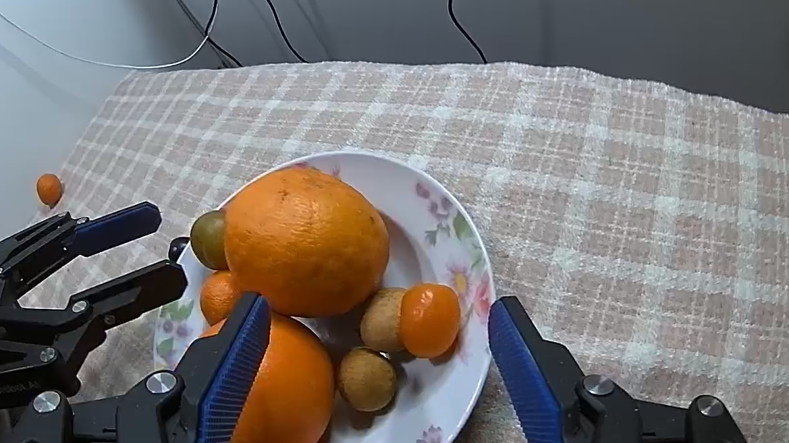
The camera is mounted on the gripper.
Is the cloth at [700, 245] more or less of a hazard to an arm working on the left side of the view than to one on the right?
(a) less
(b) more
a
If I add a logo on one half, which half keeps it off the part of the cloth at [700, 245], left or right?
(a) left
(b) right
a
